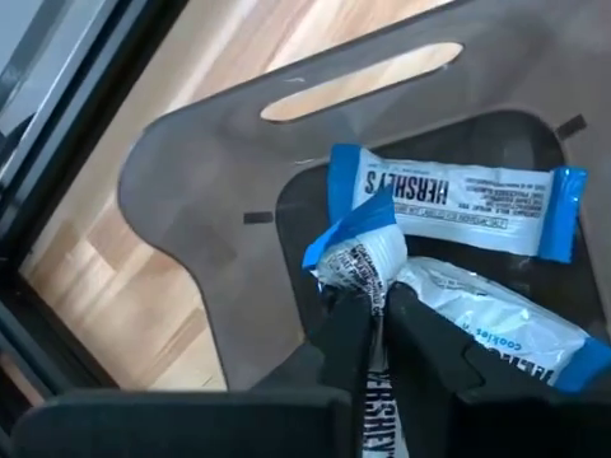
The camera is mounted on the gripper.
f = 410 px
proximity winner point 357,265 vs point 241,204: point 357,265
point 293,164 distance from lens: 7.3 in
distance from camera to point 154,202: 4.7 in
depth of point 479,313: 5.2 in
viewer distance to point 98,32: 7.6 in
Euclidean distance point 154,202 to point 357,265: 2.3 in
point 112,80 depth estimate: 8.0 in
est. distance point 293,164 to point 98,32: 4.2 in
